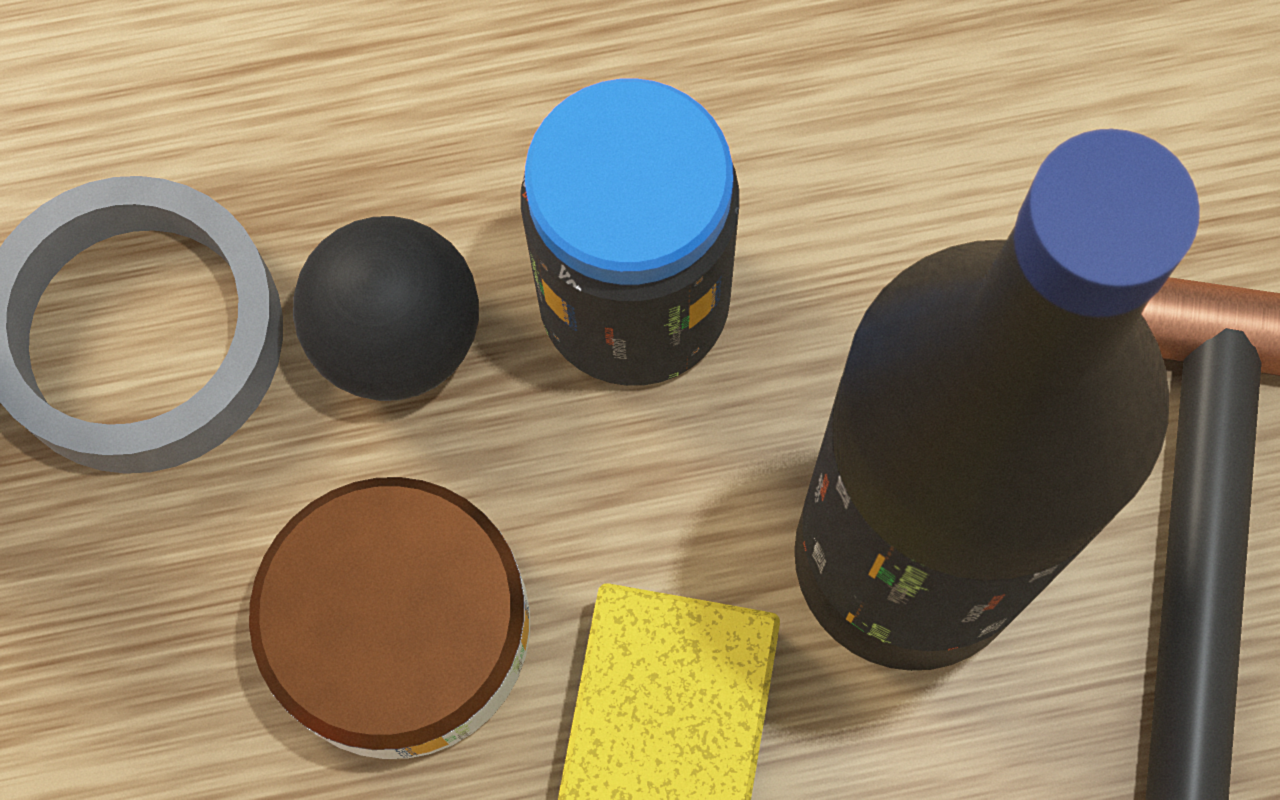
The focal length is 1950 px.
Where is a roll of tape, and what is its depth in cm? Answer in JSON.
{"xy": [99, 222], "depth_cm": 65.8}
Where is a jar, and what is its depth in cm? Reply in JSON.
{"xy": [631, 230], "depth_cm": 55.1}
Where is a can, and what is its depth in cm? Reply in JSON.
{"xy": [390, 618], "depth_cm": 59.7}
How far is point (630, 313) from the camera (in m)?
0.577
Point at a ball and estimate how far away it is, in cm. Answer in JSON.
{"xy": [386, 308], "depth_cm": 60.1}
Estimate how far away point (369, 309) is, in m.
0.601
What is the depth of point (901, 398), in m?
0.435
